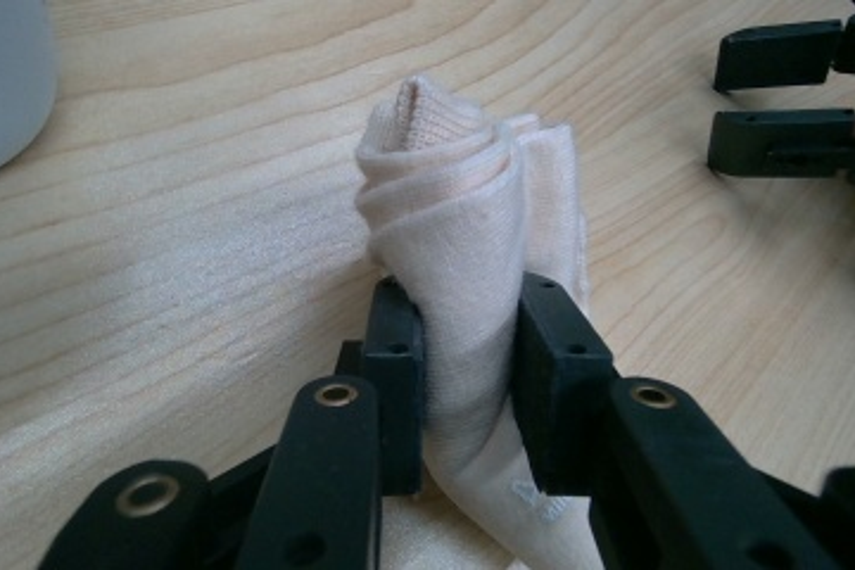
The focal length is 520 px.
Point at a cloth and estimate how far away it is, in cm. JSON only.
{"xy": [466, 200], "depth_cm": 7.9}
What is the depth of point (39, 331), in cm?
9.3
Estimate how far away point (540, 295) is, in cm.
8.9
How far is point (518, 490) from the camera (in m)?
0.089
